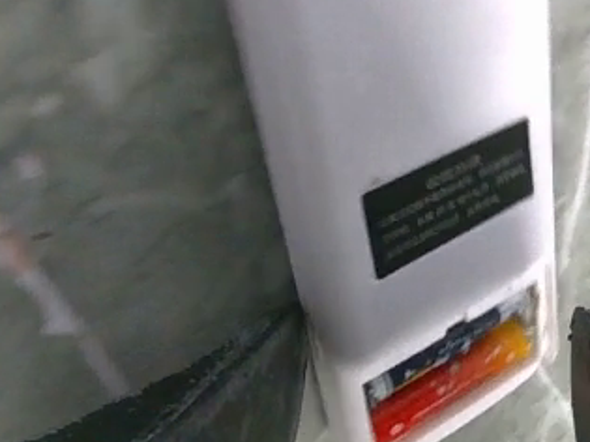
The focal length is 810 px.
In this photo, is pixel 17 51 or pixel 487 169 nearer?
pixel 17 51

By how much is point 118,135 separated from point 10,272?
0.025 metres

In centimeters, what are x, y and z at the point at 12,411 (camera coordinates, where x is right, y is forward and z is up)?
(-4.2, 13.5, -2.9)

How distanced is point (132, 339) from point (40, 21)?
52 millimetres

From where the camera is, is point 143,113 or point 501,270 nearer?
point 143,113

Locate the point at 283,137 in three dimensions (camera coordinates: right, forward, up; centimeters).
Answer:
(-0.1, 12.8, 1.3)

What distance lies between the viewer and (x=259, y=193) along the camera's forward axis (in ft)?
0.467

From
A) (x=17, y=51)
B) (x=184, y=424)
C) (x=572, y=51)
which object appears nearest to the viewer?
(x=184, y=424)

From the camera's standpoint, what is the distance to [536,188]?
0.149m

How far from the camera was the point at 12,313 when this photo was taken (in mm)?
129

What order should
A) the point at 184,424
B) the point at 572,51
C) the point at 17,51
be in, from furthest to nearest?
the point at 572,51 → the point at 17,51 → the point at 184,424

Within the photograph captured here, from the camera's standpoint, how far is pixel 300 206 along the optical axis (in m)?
0.133

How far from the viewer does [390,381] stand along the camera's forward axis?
151mm

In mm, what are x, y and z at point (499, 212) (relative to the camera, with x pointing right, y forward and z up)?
(38, 146, 2)

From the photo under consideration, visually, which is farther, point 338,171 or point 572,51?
point 572,51

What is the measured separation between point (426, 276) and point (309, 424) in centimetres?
4.5

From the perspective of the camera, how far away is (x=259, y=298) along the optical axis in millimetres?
150

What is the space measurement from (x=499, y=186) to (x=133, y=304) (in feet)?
0.215

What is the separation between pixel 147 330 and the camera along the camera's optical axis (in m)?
0.141

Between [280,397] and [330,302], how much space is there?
18mm

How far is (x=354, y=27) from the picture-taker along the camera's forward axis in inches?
4.67

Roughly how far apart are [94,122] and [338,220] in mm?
38

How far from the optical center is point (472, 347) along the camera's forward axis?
15.7 centimetres
